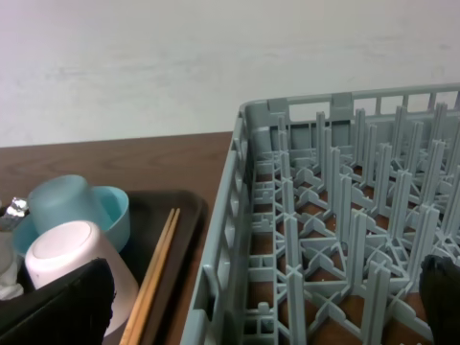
[request] If the goal is to get the white cup at x=74, y=243 nearer the photo's vertical midline, should I tap its right or left side?
[reply] Left.
[request] Camera's-eye view: which sideways move, left or right, would carry the gripper clear of the white cup at x=74, y=243?
[reply] Right.
